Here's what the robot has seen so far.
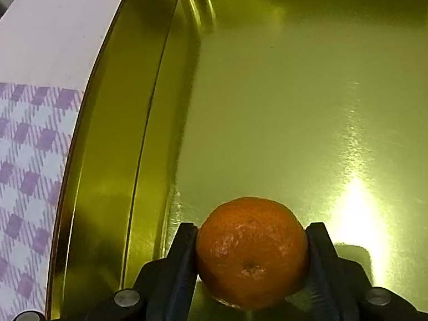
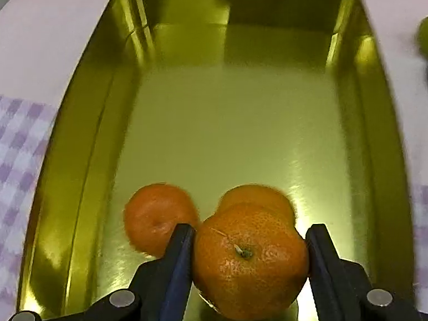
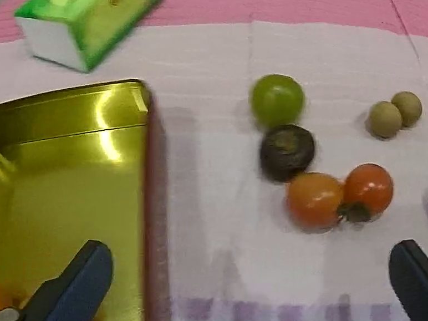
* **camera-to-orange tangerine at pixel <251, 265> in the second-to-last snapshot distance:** 96 mm
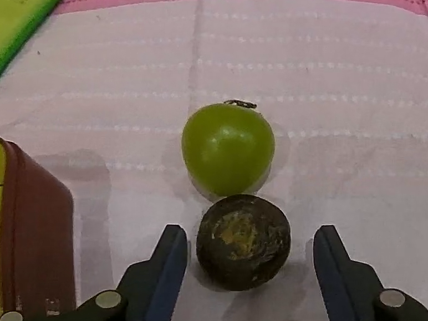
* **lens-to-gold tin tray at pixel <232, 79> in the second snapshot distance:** 232 mm
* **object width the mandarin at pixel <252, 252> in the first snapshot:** 35 mm
